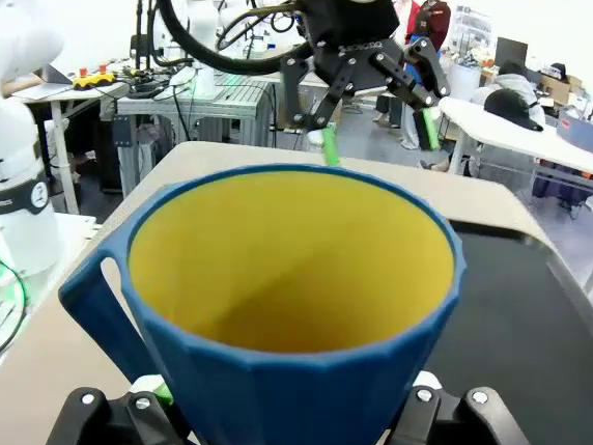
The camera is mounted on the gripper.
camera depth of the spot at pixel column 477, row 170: 143.9 cm
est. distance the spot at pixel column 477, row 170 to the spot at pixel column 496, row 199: 98.4 cm
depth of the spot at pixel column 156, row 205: 8.9 cm
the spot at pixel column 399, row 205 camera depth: 10.0 cm
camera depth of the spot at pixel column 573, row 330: 31.1 cm
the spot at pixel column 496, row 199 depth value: 56.9 cm
